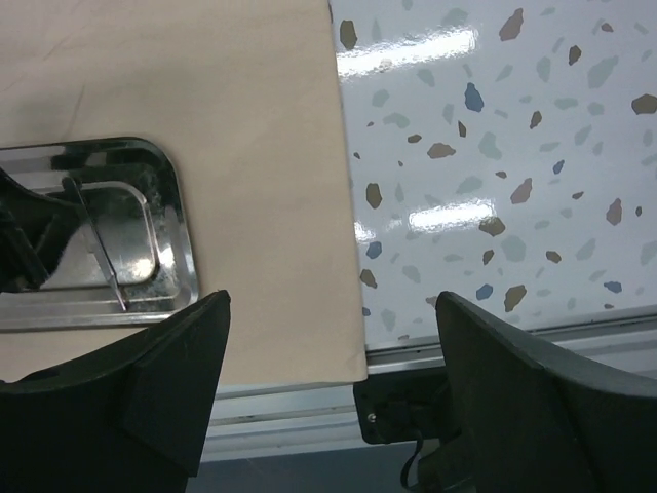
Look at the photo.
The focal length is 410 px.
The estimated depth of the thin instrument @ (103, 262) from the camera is 0.356 m.
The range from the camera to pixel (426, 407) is 0.360 m.
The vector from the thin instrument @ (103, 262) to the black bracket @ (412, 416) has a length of 0.312 m.
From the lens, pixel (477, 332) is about 0.106 m away.
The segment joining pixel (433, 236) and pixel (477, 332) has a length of 0.233 m.
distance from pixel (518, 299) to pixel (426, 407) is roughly 0.125 m
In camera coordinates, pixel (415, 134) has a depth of 0.310 m.
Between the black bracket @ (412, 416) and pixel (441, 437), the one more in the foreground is pixel (441, 437).
